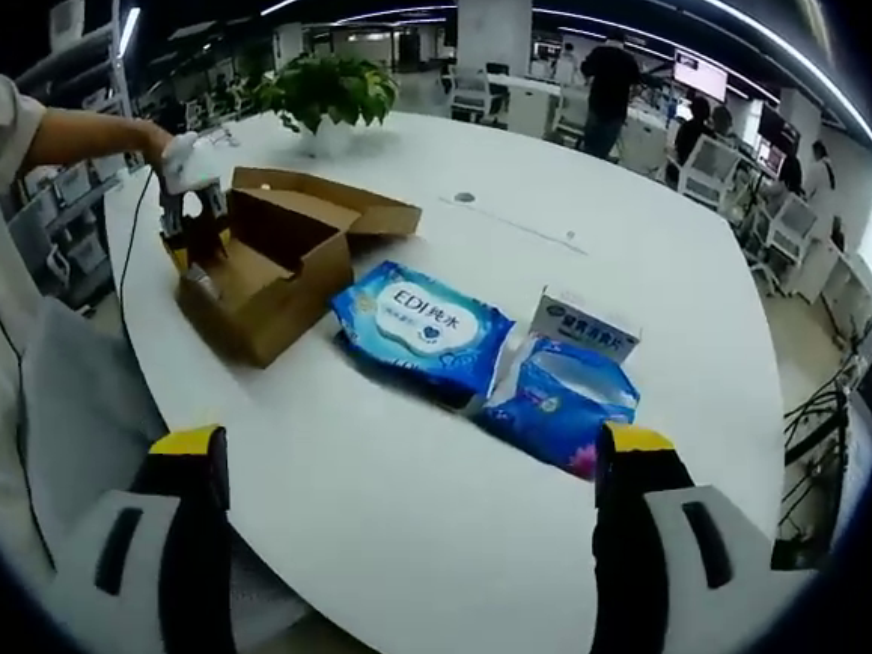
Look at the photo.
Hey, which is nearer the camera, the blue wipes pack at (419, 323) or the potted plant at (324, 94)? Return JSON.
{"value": "blue wipes pack"}
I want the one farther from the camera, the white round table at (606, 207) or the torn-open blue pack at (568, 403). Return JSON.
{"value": "white round table"}
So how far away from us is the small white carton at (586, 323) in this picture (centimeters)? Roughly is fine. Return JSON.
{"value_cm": 28}
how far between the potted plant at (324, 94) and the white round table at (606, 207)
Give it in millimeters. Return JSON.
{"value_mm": 701}
